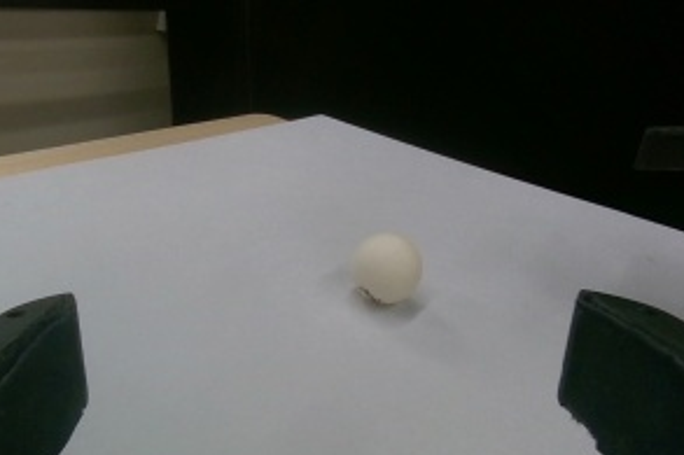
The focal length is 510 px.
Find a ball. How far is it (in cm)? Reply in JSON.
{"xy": [388, 267], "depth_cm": 27.3}
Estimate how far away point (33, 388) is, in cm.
6.9
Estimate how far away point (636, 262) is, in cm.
37.6
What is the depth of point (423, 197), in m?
0.44
